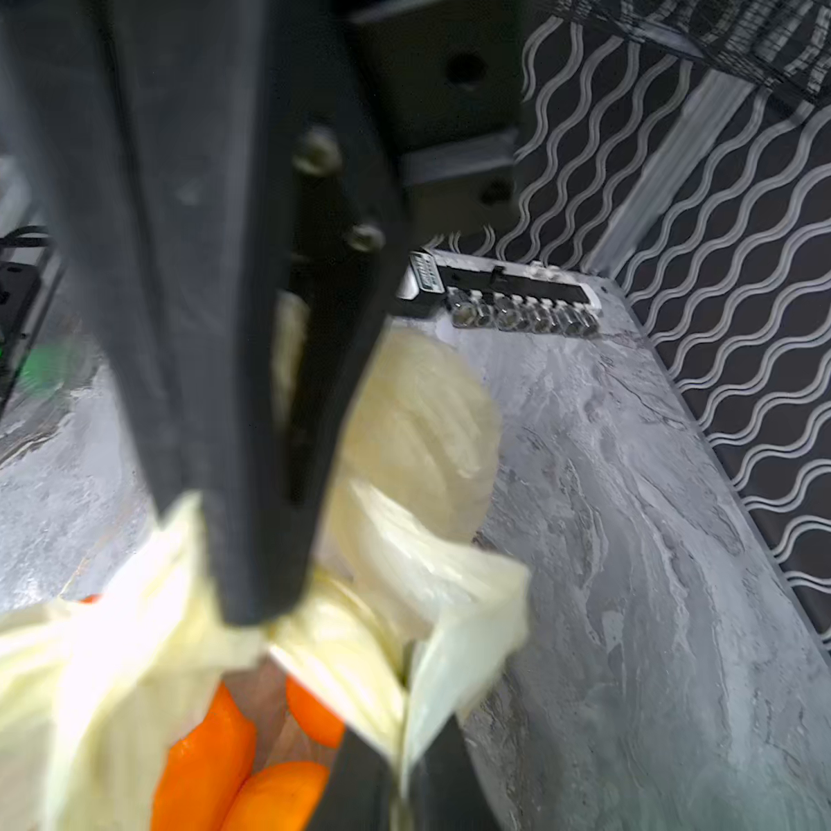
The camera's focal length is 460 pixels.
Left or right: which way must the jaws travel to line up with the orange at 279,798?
left

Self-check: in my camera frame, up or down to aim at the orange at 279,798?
down

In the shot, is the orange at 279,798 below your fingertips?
yes

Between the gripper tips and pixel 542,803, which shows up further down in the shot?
pixel 542,803

